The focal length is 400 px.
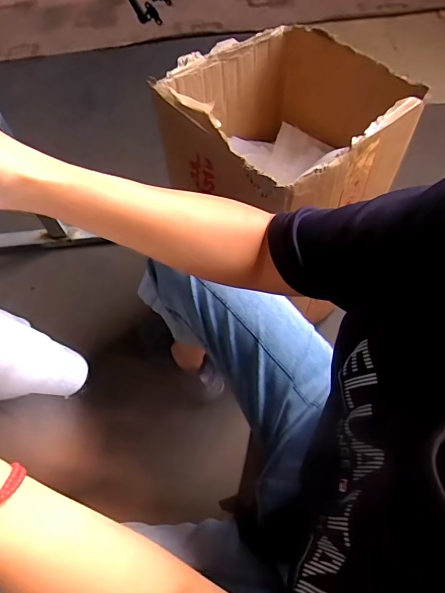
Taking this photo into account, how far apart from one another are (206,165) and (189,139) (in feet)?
0.165

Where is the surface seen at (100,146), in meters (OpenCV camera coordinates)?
(-0.443, -0.546, 1.435)

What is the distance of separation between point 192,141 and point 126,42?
5.183 ft

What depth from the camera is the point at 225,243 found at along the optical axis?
333 mm

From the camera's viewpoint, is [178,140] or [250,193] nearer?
[250,193]

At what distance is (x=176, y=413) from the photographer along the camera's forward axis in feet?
2.943

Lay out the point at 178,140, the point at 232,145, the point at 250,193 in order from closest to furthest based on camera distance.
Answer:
the point at 250,193, the point at 178,140, the point at 232,145

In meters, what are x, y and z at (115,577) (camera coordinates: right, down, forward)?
(-0.068, 0.178, 0.250)

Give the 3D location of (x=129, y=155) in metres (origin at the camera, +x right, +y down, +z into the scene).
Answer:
(-0.349, -0.528, 1.476)

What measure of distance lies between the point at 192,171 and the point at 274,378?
32.4 centimetres

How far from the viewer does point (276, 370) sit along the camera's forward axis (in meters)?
0.513

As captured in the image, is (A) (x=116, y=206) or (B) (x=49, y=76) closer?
(A) (x=116, y=206)

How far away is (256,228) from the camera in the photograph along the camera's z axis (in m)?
0.345

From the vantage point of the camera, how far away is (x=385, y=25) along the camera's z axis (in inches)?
62.42

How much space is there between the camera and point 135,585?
25.2 centimetres

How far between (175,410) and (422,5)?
188.7 centimetres

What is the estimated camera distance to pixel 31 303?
3.533ft

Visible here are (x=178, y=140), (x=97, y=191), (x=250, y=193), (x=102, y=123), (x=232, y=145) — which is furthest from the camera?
(x=102, y=123)

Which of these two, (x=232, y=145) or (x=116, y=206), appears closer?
(x=116, y=206)

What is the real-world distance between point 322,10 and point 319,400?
1944 millimetres

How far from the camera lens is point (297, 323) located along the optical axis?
53.2cm

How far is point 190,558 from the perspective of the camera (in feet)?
1.323

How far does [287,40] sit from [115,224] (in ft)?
1.869
